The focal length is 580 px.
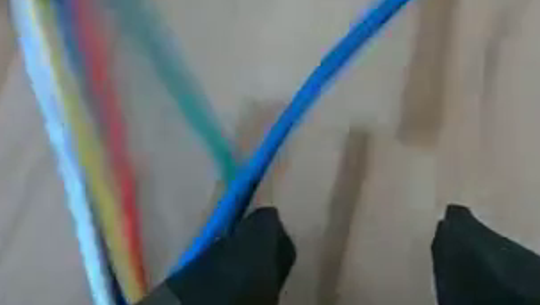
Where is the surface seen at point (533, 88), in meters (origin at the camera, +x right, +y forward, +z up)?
(0.056, 0.119, 0.014)

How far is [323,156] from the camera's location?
112 millimetres

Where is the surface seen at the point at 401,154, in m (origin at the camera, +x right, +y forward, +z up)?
(0.026, 0.113, 0.000)

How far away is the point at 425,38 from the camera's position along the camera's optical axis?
0.391 feet

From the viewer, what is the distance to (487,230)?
9.3 cm

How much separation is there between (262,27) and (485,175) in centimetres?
5.4

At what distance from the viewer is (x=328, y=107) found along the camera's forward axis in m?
0.114

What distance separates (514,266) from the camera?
7.9 centimetres

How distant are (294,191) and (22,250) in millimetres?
49

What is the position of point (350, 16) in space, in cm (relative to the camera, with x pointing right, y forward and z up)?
(1.7, 11.9, 2.8)

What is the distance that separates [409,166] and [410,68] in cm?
2.1

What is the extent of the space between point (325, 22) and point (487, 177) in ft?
0.149

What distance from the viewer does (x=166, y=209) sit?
108 millimetres

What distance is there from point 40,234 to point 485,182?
84 millimetres

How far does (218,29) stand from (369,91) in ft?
0.108

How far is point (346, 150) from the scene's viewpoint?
0.369 feet

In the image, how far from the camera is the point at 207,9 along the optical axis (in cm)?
11.7

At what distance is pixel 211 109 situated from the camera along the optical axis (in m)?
0.112
